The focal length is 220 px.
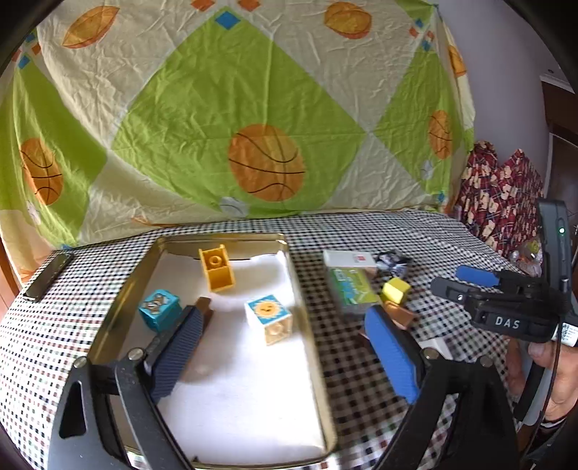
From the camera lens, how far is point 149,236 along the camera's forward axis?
40.8 centimetres

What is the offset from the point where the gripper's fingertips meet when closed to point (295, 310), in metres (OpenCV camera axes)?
(0.015, 0.037, 0.114)

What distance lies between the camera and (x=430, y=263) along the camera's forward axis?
1.149 ft

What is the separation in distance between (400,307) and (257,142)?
1.178 feet

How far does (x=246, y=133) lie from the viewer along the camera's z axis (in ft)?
1.194

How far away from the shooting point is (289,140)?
39.4 centimetres

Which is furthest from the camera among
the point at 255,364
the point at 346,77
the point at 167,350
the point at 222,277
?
the point at 346,77

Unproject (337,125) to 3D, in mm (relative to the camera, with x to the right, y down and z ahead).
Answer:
(116, -256, 407)

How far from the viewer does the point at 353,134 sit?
1.395 ft

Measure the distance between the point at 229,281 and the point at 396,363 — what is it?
22.8cm

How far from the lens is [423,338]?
20.9 cm

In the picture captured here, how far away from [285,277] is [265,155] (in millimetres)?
239

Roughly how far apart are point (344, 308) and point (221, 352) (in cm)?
14.0

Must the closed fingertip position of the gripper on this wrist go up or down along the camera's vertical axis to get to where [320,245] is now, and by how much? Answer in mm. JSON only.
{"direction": "up", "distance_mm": 37}

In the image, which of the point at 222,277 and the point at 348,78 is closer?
the point at 222,277

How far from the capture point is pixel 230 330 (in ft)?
0.724

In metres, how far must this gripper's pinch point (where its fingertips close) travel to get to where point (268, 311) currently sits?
0.084

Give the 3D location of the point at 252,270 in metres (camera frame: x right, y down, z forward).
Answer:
(-0.043, 0.034, 0.316)

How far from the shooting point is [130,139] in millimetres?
297

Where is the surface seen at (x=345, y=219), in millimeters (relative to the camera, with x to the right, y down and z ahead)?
(150, -67, 511)

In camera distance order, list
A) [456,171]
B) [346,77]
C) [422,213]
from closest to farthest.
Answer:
[346,77]
[422,213]
[456,171]

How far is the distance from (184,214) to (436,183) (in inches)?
28.54

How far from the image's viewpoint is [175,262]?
0.306 m

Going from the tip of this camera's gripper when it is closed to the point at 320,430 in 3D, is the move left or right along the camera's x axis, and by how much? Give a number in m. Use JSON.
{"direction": "right", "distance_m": 0.030}

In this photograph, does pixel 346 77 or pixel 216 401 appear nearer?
pixel 216 401

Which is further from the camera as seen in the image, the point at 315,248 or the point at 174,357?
the point at 315,248

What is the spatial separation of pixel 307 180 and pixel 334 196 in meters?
0.083
